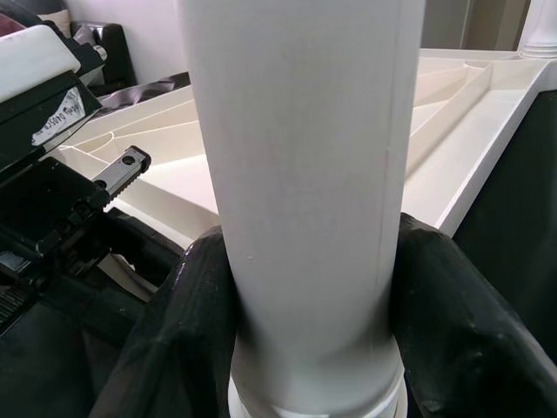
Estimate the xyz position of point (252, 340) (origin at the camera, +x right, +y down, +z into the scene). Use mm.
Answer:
(-5, 29, 74)

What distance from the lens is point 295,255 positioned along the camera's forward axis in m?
0.06

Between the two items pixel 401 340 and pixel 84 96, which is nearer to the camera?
pixel 401 340

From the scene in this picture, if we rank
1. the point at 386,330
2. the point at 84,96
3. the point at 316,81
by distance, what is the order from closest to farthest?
1. the point at 316,81
2. the point at 386,330
3. the point at 84,96

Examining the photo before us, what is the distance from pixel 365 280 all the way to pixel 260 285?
0.063ft

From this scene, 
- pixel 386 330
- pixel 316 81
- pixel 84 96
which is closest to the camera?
pixel 316 81

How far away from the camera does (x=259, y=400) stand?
0.268ft

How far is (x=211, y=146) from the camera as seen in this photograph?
0.202ft

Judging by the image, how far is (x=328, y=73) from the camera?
0.174 ft

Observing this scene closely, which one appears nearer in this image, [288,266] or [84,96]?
[288,266]

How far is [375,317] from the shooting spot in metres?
0.07

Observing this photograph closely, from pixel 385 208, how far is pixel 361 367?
3.6 cm

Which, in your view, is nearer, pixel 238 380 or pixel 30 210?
pixel 238 380

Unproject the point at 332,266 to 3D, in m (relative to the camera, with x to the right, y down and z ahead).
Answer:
(0.010, 0.011, 0.061)

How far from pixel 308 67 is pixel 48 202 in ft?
0.37

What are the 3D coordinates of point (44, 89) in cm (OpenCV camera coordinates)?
(-6.3, -3.1, 9.5)

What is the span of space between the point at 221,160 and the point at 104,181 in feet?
0.35

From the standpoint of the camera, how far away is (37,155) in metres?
0.10

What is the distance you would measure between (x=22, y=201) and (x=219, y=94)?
0.10 m

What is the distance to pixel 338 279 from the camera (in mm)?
63

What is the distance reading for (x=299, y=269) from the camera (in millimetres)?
61

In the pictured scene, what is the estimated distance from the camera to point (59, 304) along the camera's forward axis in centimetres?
12.4
